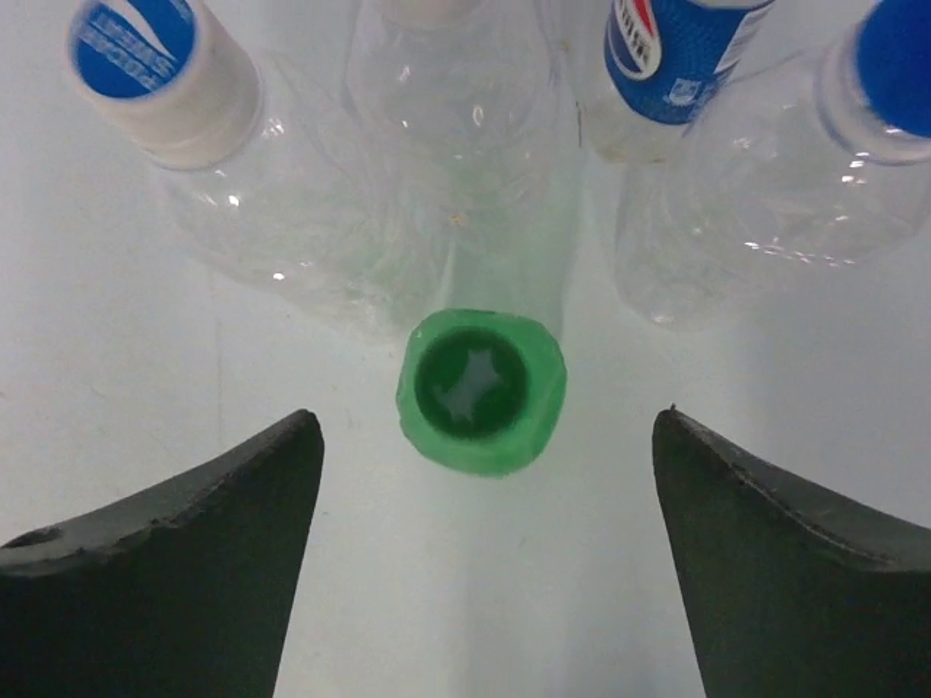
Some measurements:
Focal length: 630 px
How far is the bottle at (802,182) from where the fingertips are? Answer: The bottle at (802,182) sits 9.4 cm from the gripper's fingertips.
